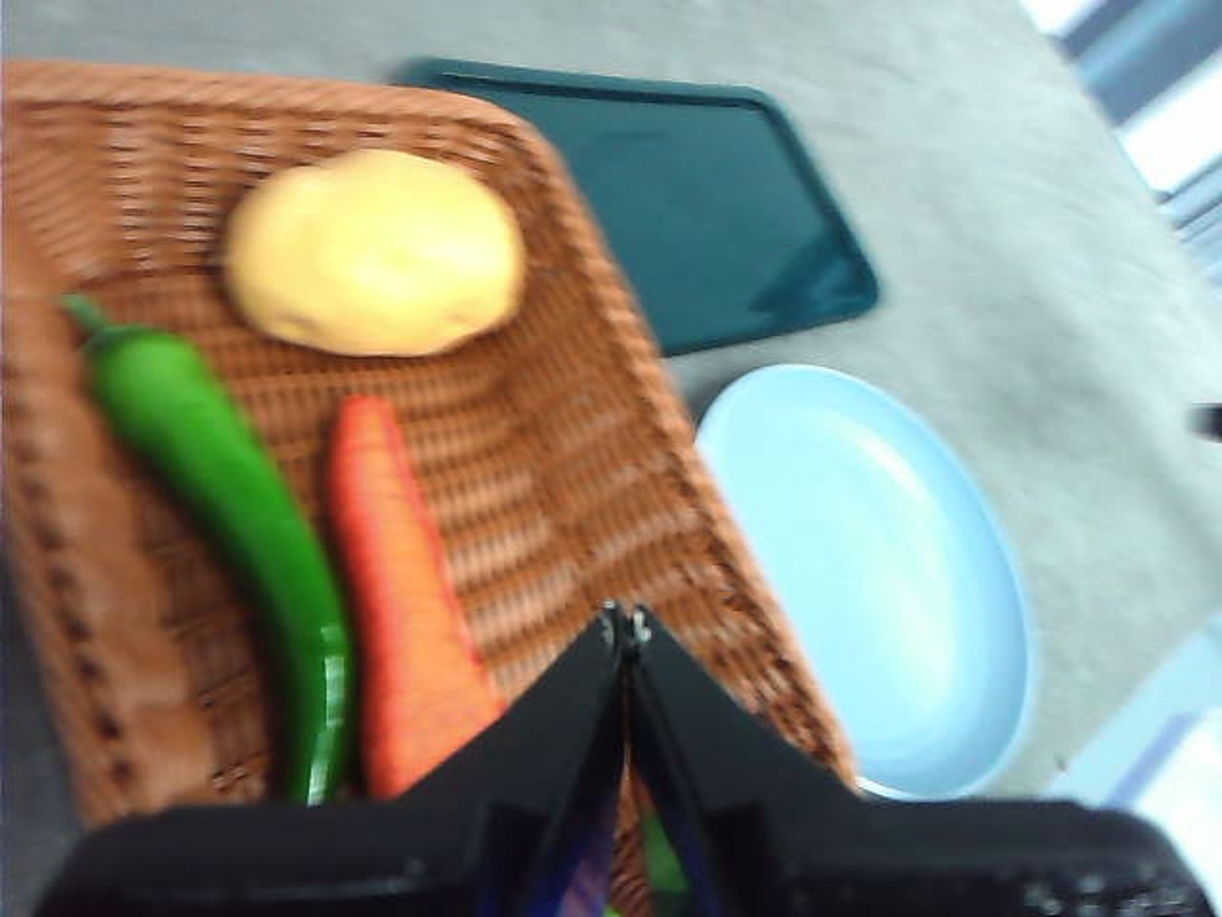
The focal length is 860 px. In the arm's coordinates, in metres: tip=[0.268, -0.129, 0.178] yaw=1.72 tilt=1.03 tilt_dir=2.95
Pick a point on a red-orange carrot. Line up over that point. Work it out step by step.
Red-orange carrot: at (396, 595)
Where the gripper would land: (345, 853)
Gap right in the picture ~ -0.006 m (measured in the arm's xy plane; from this camera angle, the point appears right of the landing spot)
Gap up in the picture ~ 0.061 m
Picture right, in the arm's axes = (cos(yaw), sin(yaw)) = (cos(1.72), sin(1.72)) = (-0.149, 0.989)
Picture up, in the arm's axes = (-sin(yaw), cos(yaw)) = (-0.989, -0.149)
Move = gap right * picture right + gap up * picture up = -0.006 * (-0.149, 0.989) + 0.061 * (-0.989, -0.149) = (-0.059, -0.015) m
Target = tip + move = (0.268, -0.129) + (-0.059, -0.015) = (0.209, -0.144) m
Distance to move = sqrt((-0.059)**2 + (-0.015)**2) = 0.061 m
Lined up to begin with (within 0.02 m)? 0.061 >= 0.02, so no
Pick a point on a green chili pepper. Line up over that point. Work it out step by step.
Green chili pepper: at (230, 509)
Where the gripper would land: (345, 853)
Gap right in the picture ~ -0.053 m
Gap up in the picture ~ 0.075 m
Picture right, in the arm's axes = (cos(yaw), sin(yaw)) = (cos(1.72), sin(1.72)) = (-0.149, 0.989)
Picture up, in the arm's axes = (-sin(yaw), cos(yaw)) = (-0.989, -0.149)
Move = gap right * picture right + gap up * picture up = -0.053 * (-0.149, 0.989) + 0.075 * (-0.989, -0.149) = (-0.066, -0.064) m
Target = tip + move = (0.268, -0.129) + (-0.066, -0.064) = (0.202, -0.193) m
Distance to move = sqrt((-0.066)**2 + (-0.064)**2) = 0.092 m
Lined up to begin with (within 0.02 m)? 0.092 >= 0.02, so no
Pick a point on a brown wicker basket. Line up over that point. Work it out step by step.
Brown wicker basket: at (575, 478)
Where the gripper would land: (345, 853)
Gap right in the picture ~ 0.056 m
Gap up in the picture ~ 0.126 m
Picture right, in the arm's axes = (cos(yaw), sin(yaw)) = (cos(1.72), sin(1.72)) = (-0.149, 0.989)
Picture up, in the arm's axes = (-sin(yaw), cos(yaw)) = (-0.989, -0.149)
Move = gap right * picture right + gap up * picture up = 0.056 * (-0.149, 0.989) + 0.126 * (-0.989, -0.149) = (-0.133, 0.037) m
Target = tip + move = (0.268, -0.129) + (-0.133, 0.037) = (0.135, -0.092) m
Distance to move = sqrt((-0.133)**2 + 0.037**2) = 0.138 m
Lined up to begin with (within 0.02 m)? 0.138 >= 0.02, so no
